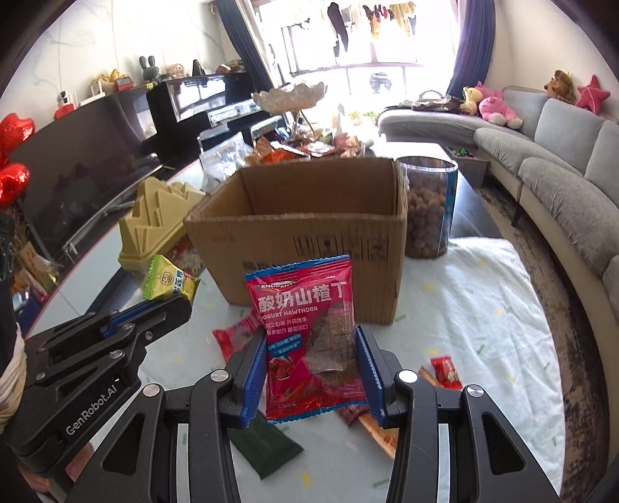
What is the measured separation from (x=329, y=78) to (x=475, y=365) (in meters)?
4.367

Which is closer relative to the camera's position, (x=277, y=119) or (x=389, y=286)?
(x=389, y=286)

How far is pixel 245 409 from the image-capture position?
63 mm

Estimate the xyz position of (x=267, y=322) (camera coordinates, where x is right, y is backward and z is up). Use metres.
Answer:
(-0.021, -0.106, -0.026)

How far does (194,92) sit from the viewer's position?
1401mm

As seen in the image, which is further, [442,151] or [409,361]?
[442,151]

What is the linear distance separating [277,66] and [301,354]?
13.680ft

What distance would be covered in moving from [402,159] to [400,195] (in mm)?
163

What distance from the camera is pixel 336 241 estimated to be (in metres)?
0.198

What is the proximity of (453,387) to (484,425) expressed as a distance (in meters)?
0.176

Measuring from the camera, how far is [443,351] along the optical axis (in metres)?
0.227

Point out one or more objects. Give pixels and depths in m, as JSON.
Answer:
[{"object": "red hawthorn bag", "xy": [310, 333], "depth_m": 0.104}, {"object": "small red sweet", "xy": [445, 372], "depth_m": 0.198}, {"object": "table", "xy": [484, 310], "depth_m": 0.250}, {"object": "yellow-lidded jar", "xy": [155, 228], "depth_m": 0.312}]

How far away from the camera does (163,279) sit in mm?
127

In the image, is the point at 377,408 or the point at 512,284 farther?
the point at 512,284

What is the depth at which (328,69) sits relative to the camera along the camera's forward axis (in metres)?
2.966

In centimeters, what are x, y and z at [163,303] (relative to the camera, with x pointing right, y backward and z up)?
(-8.9, -12.1, -2.2)

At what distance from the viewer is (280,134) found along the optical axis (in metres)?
0.808

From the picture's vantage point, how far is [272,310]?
10.8 cm
